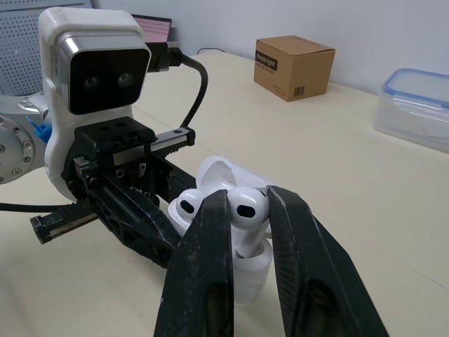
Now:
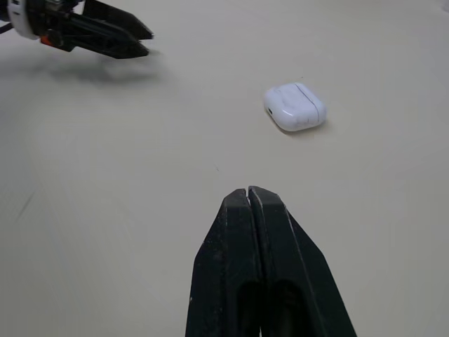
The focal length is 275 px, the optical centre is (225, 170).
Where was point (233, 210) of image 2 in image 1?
on the gripper
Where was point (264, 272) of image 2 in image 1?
on the gripper
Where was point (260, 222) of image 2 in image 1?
on the gripper
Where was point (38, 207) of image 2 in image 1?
out of view
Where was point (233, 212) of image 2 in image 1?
on the gripper
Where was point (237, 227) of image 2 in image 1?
on the gripper
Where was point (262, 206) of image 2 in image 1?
on the gripper
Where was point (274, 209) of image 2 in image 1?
on the gripper
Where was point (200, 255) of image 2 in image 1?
on the gripper
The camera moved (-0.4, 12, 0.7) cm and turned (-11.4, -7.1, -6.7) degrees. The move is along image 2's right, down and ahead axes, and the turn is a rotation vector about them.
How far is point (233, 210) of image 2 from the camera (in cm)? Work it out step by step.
Same point in image 1: it moves with the camera, so can't triangulate
Estimated depth ≈ 7.6 cm
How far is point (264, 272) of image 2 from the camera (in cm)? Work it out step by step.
Same point in image 1: it moves with the camera, so can't triangulate
Estimated depth ≈ 6.2 cm
